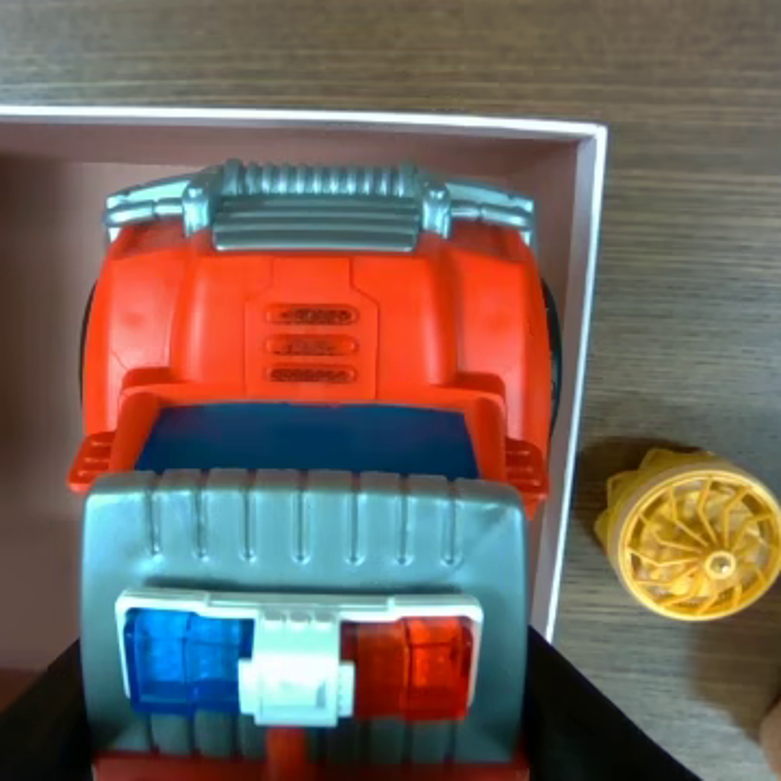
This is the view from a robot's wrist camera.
Would a ruler show the yellow disc at (688, 528) as wider than 7 centimeters? (yes/no)
=> No
Depth reading at the yellow disc at (688, 528)?
=> 21.4 centimeters
